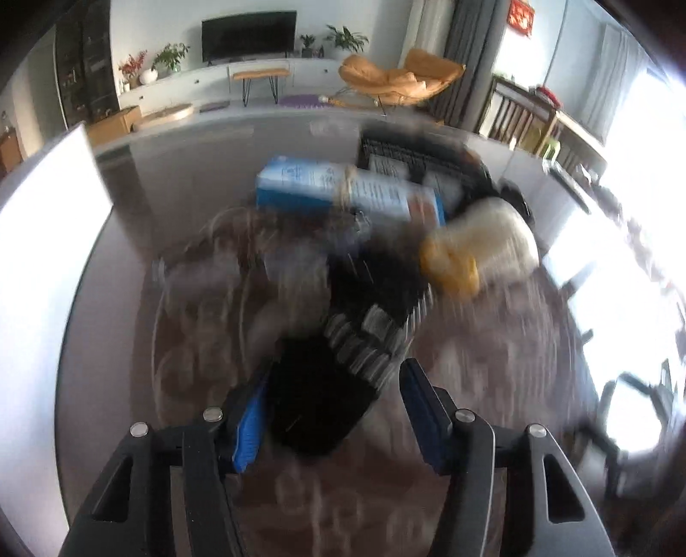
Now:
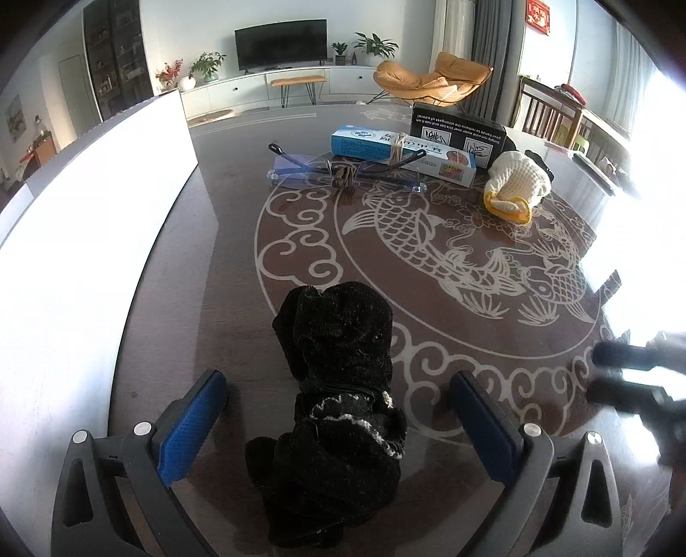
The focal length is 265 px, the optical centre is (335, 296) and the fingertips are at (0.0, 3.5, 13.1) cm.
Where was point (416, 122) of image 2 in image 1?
[364, 148]
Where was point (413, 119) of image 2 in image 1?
[362, 143]
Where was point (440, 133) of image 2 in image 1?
[394, 163]
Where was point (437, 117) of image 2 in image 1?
[390, 141]
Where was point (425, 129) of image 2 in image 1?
[374, 158]
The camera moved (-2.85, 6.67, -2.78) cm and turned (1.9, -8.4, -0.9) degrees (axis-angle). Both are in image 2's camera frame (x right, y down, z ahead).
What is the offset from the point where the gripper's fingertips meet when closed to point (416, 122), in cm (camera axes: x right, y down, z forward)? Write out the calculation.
In image 1: (364, 148)
Lens distortion: too large to triangulate
Depth ≈ 22.7 cm
Right of the camera ≈ 8.7 cm
Down from the camera ≈ -18.5 cm
From the fingertips = (right, down, depth) − fingertips = (8.7, -18.5, 22.7) − (0.0, 3.5, 13.1) = (8.7, -22.0, 9.6) cm
Would closing now pinch that exact spot? no
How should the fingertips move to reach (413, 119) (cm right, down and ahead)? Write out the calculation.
In image 1: (362, 143)
Lens distortion: too large to triangulate
Depth ≈ 22.6 cm
Right of the camera ≈ 8.3 cm
Down from the camera ≈ -18.8 cm
From the fingertips = (right, down, depth) − fingertips = (8.3, -18.8, 22.6) − (0.0, 3.5, 13.1) = (8.3, -22.3, 9.5) cm
Would closing now pinch that exact spot? no
